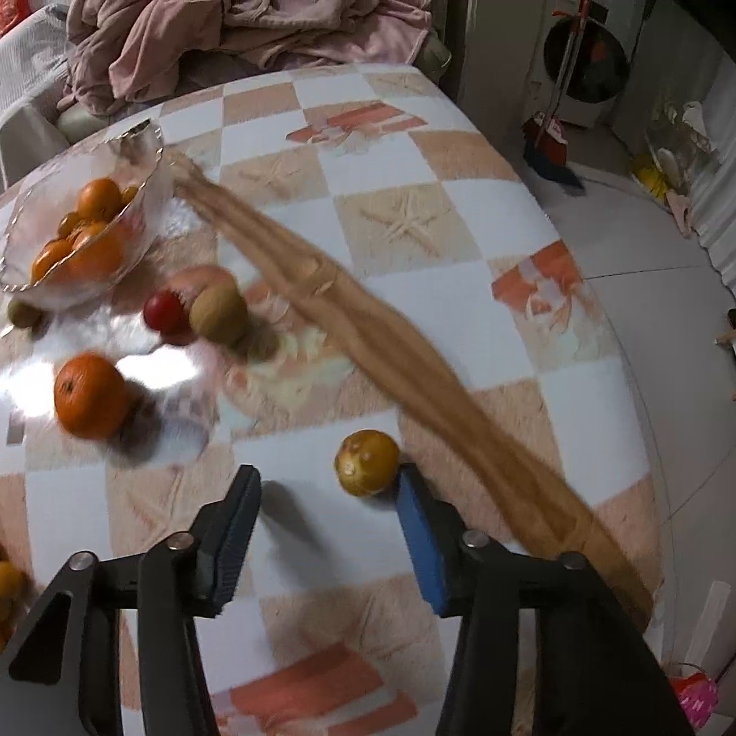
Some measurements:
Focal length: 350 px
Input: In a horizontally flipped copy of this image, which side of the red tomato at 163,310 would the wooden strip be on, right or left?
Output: Left.
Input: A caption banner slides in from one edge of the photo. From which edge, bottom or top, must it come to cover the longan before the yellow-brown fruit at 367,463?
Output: Top.
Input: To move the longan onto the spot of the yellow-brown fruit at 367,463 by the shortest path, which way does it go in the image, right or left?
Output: Right.
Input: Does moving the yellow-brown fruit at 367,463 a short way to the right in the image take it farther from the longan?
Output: Yes.
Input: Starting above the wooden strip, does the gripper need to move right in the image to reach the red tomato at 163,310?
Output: No.
